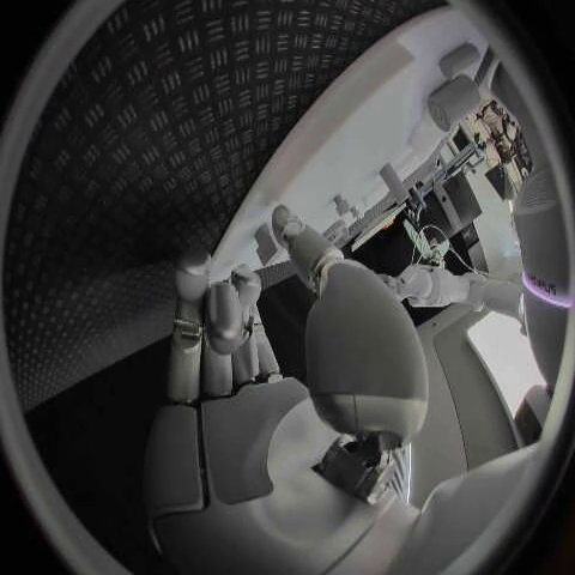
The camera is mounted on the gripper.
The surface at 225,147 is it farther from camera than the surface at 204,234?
no

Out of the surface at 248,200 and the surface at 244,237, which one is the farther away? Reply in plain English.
It's the surface at 244,237.

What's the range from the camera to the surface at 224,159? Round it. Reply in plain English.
Approximately 0.07m.

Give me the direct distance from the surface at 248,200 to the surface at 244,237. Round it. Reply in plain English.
Around 0.04m.

